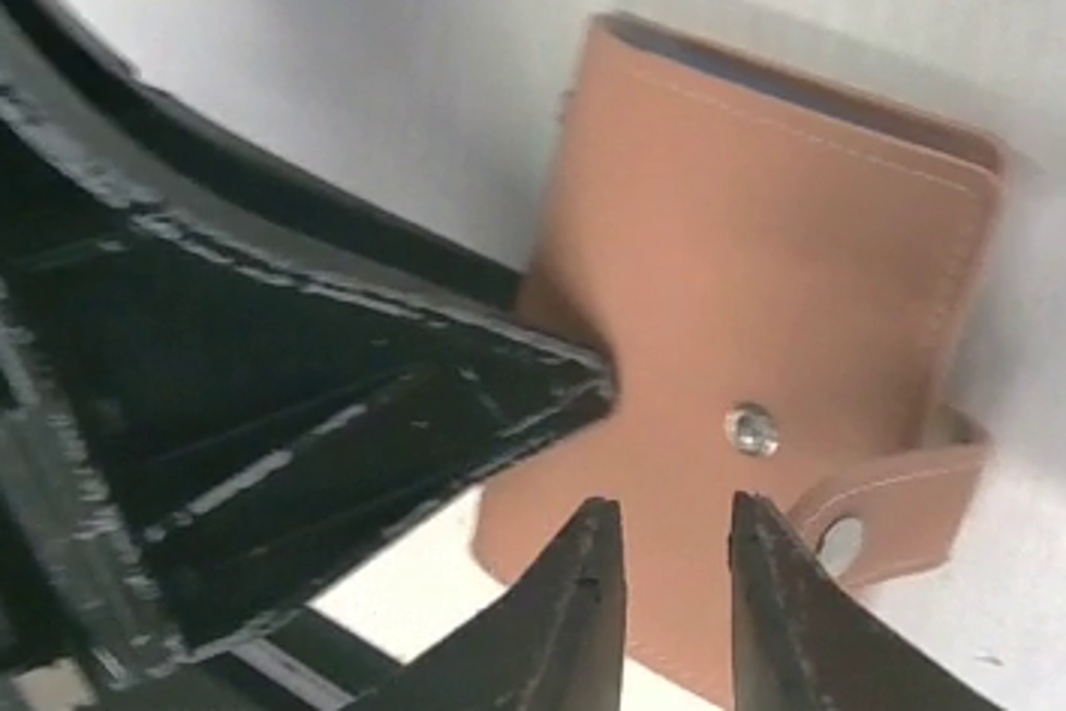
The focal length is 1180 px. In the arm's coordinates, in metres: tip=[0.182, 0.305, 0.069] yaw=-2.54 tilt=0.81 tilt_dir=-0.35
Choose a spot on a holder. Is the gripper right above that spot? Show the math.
Holder: pixel (760, 263)
Going straight down, the gripper lands at: (808, 444)
Offset right in the image: about -0.008 m
Offset up in the image: about 0.027 m
Image right, in the arm's axes = (cos(yaw), sin(yaw)) = (cos(-2.54), sin(-2.54)) = (-0.824, -0.566)
Image up, in the arm's axes = (-sin(yaw), cos(yaw)) = (0.566, -0.824)
Move = offset right * image right + offset up * image up = -0.008 * (-0.824, -0.566) + 0.027 * (0.566, -0.824) = (0.022, -0.018) m
Goal = tip + move = (0.182, 0.305) + (0.022, -0.018) = (0.204, 0.287) m
Length of the move = sqrt(0.022^2 + (-0.018)^2) = 0.028 m
Lined up (within 0.02 m)? 0.028 >= 0.02, so no
